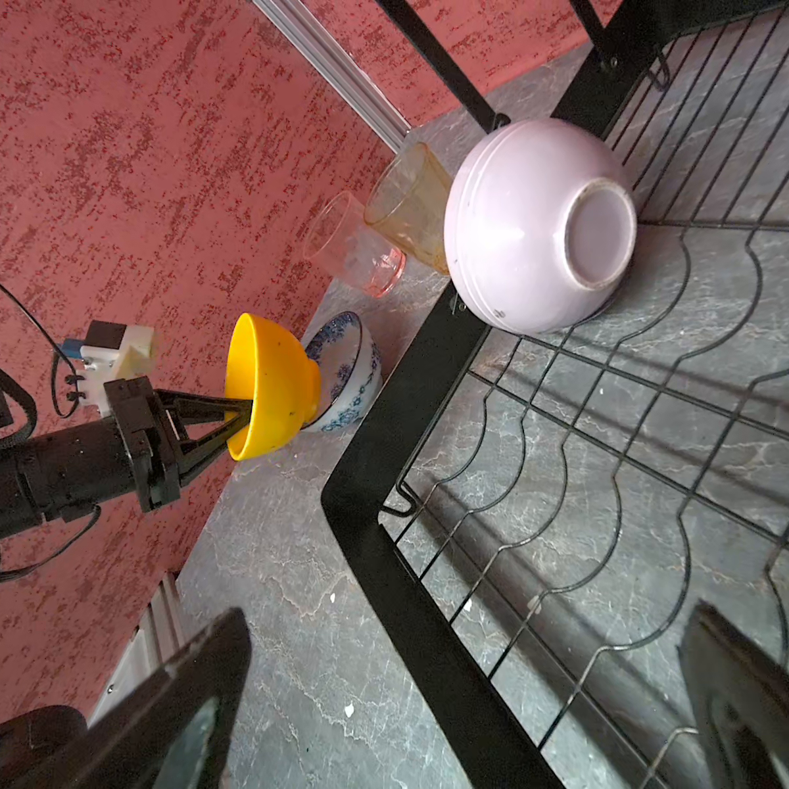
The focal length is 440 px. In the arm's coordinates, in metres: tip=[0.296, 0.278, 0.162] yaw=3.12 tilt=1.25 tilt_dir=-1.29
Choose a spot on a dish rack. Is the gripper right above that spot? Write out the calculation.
Dish rack: pixel (427, 615)
Where the gripper would land: (693, 691)
Error right in the image: about -0.122 m
Error up in the image: about 0.040 m
Image right, in the arm's axes = (cos(yaw), sin(yaw)) = (cos(3.12), sin(3.12)) = (-1.000, 0.022)
Image up, in the arm's axes = (-sin(yaw), cos(yaw)) = (-0.022, -1.000)
Move = error right * image right + error up * image up = -0.122 * (-1.000, 0.022) + 0.040 * (-0.022, -1.000) = (0.121, -0.043) m
Target = tip + move = (0.296, 0.278) + (0.121, -0.043) = (0.417, 0.235) m
Length of the move = sqrt(0.121^2 + (-0.043)^2) = 0.128 m
Lined up (within 0.02 m)? 0.128 >= 0.02, so no
